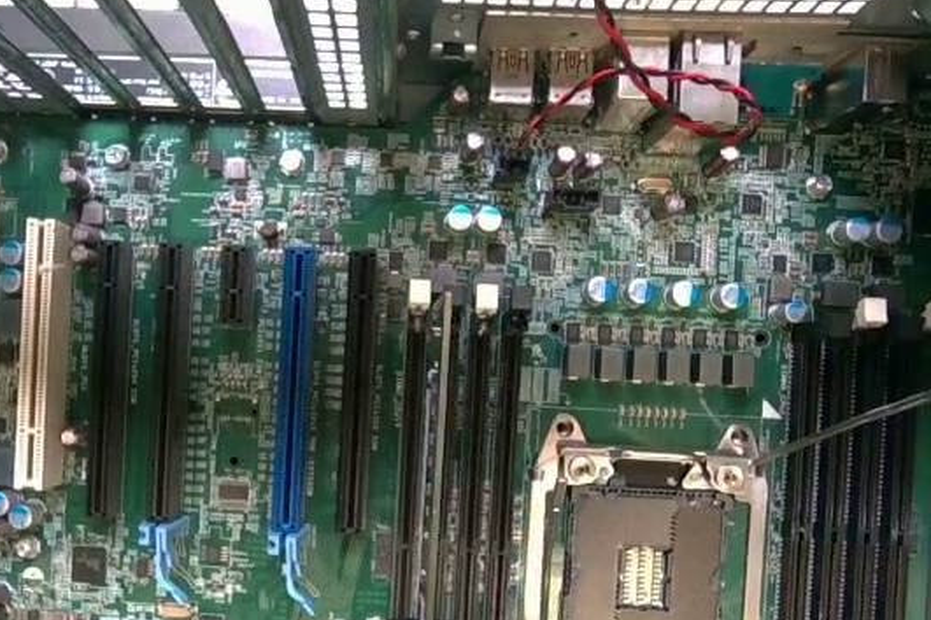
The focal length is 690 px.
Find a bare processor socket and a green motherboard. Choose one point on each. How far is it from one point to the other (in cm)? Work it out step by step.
Bare processor socket: at (649, 573), depth ≈ 22.4 cm
Green motherboard: at (232, 408), depth ≈ 23.0 cm
Offset in the image plane ≈ 14.7 cm
Depth offset = 23.0 − 22.4 = 0.6 cm
Distance = √(offset in the image plane² + depth offset²) = √(14.7² + 0.6²) = 14.7 cm
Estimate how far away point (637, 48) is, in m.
0.20
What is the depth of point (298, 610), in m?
0.23
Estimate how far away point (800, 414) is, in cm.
21.7
